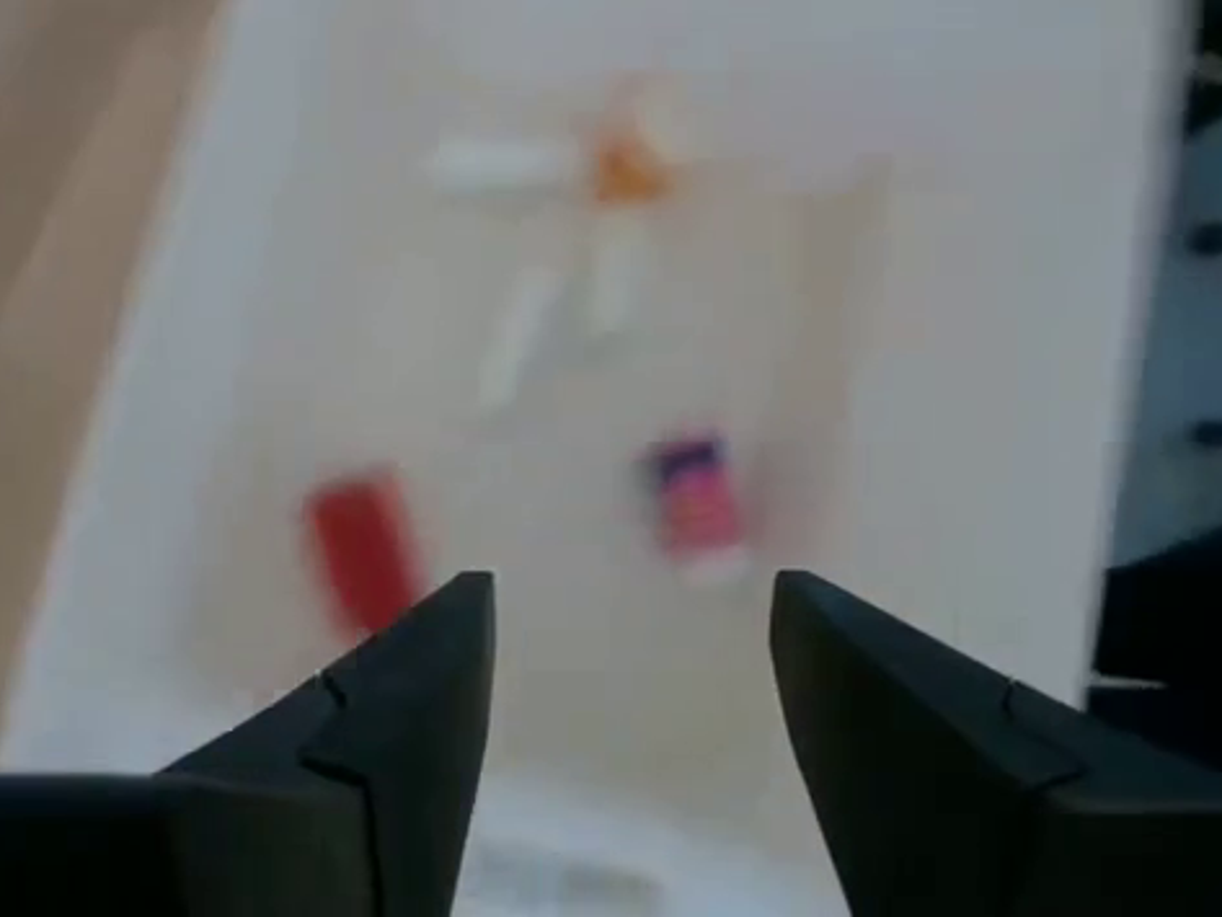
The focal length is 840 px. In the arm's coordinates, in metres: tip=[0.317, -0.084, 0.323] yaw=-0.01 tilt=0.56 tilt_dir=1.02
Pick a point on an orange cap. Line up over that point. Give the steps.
Orange cap: at (626, 169)
Spot straight below the gripper: (356, 579)
Gap right in the image ≈ 0.157 m
Gap up in the image ≈ 0.242 m
Image right, in the arm's axes = (cos(yaw), sin(yaw)) = (cos(-0.01), sin(-0.01)) = (1.000, -0.010)
Image up, in the arm's axes = (-sin(yaw), cos(yaw)) = (0.010, 1.000)
Move = gap right × image right + gap up × image up = 0.157 × (1.000, -0.010) + 0.242 × (0.010, 1.000) = (0.159, 0.240) m
New position = tip + move = (0.317, -0.084) + (0.159, 0.240) = (0.476, 0.156) m
Length of the move = √(0.159² + 0.240²) = 0.288 m
Lined up before moving (within 0.02 m)? 0.288 ≥ 0.02, so no
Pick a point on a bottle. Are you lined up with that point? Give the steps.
Bottle: at (362, 541)
Spot straight below the gripper: (356, 579)
Gap right in the image ≈ 0.004 m
Gap up in the image ≈ 0.018 m
Image right, in the arm's axes = (cos(yaw), sin(yaw)) = (cos(-0.01), sin(-0.01)) = (1.000, -0.010)
Image up, in the arm's axes = (-sin(yaw), cos(yaw)) = (0.010, 1.000)
Move = gap right × image right + gap up × image up = 0.004 × (1.000, -0.010) + 0.018 × (0.010, 1.000) = (0.004, 0.018) m
New position = tip + move = (0.317, -0.084) + (0.004, 0.018) = (0.321, -0.066) m
Length of the move = √(0.004² + 0.018²) = 0.018 m
Lined up (within 0.02 m)? 0.018 < 0.02, so yes
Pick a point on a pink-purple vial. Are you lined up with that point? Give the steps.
Pink-purple vial: at (691, 492)
Spot straight below the gripper: (356, 579)
Gap right in the image ≈ 0.190 m
Gap up in the image ≈ 0.048 m
Image right, in the arm's axes = (cos(yaw), sin(yaw)) = (cos(-0.01), sin(-0.01)) = (1.000, -0.010)
Image up, in the arm's axes = (-sin(yaw), cos(yaw)) = (0.010, 1.000)
Move = gap right × image right + gap up × image up = 0.190 × (1.000, -0.010) + 0.048 × (0.010, 1.000) = (0.190, 0.046) m
New position = tip + move = (0.317, -0.084) + (0.190, 0.046) = (0.507, -0.038) m
Length of the move = √(0.190² + 0.046²) = 0.195 m
Lined up (within 0.02 m)? 0.195 ≥ 0.02, so no
